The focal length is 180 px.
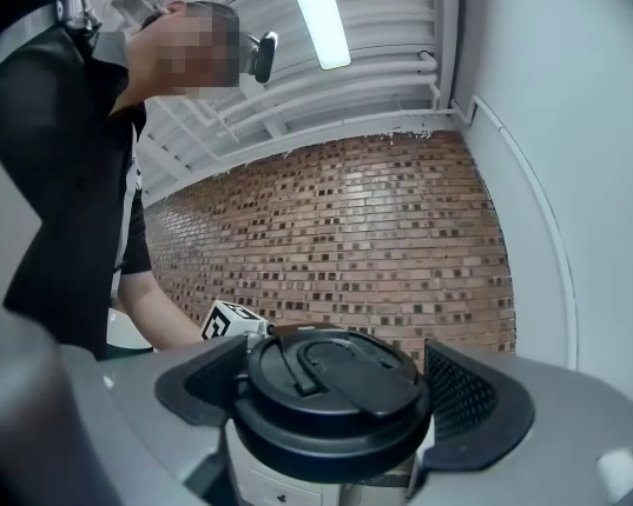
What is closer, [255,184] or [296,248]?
[296,248]

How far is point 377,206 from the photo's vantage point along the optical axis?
1.056 m

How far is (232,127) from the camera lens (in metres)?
1.452

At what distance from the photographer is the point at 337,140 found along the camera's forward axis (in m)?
1.370

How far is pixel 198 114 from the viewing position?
1.257 m

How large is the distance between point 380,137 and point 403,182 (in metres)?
0.524

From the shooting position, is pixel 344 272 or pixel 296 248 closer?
pixel 344 272

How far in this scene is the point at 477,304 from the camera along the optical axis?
2.267ft

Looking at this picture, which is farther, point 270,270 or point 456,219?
point 270,270

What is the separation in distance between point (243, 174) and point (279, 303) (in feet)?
4.379

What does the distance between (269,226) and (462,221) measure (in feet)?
4.226

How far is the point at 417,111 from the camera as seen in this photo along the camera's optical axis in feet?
3.365

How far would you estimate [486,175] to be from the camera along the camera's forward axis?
0.809 m

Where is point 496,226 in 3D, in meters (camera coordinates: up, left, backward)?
(0.160, -1.060, -0.748)

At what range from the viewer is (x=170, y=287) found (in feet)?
5.124

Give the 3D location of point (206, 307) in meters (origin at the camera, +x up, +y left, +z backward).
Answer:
(-0.433, 0.880, -1.293)

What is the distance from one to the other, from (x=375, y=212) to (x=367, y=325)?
0.668 meters

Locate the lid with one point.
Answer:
(334,395)
